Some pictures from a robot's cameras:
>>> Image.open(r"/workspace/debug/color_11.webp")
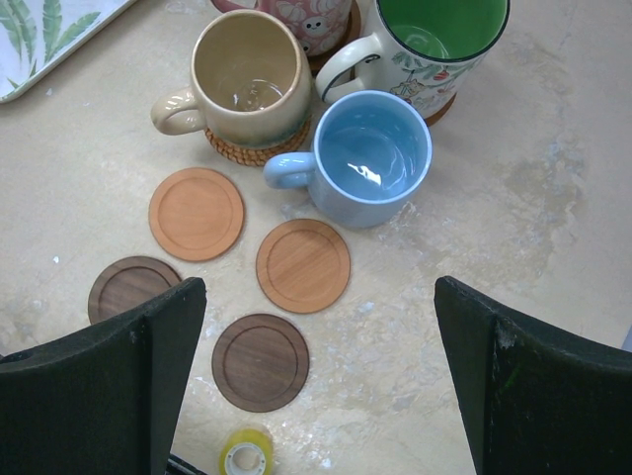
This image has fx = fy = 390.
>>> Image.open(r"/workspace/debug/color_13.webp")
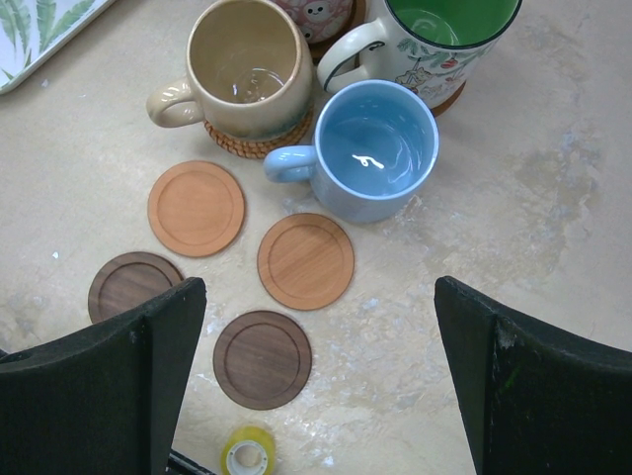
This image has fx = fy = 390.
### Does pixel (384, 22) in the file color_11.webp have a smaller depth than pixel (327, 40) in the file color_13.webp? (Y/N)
Y

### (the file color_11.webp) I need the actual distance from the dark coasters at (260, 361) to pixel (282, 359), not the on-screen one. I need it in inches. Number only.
0.8

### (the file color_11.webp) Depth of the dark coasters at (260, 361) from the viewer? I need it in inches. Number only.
14.2

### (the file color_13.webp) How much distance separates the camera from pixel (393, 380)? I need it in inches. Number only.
14.3

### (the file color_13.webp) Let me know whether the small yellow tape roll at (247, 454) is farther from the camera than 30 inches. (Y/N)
N

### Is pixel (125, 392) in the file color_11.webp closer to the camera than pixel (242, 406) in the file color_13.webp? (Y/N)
Y

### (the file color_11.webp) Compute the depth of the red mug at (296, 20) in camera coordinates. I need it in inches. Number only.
12.8

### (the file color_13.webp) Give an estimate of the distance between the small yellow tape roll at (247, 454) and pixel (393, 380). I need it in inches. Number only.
5.9

